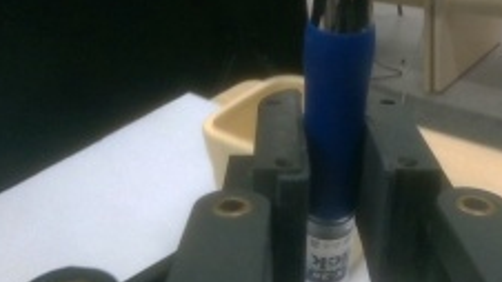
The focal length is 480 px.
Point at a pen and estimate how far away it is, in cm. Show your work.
Position in the image: (338, 29)
Edge pixels: (306, 138), (364, 139)
Apparent span = √((364 - 306)² + (139 - 138)²) = 58 px
Real span ≈ 1.0 cm
Distance = focal length · real span / apparent span = 480 · 1.0 / 58 = 8.3 cm
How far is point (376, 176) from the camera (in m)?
0.079
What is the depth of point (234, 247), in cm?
6.1
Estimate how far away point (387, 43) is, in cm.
235.1
